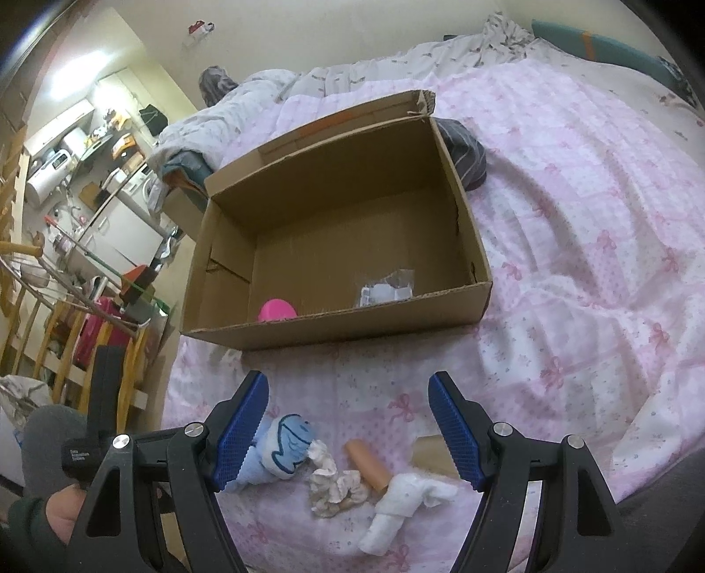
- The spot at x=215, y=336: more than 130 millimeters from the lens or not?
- Yes
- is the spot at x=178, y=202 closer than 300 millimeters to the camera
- No
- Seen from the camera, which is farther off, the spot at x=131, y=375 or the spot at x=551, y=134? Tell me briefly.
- the spot at x=131, y=375
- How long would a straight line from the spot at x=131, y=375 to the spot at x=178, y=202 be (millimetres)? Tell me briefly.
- Straight line: 1006 millimeters.
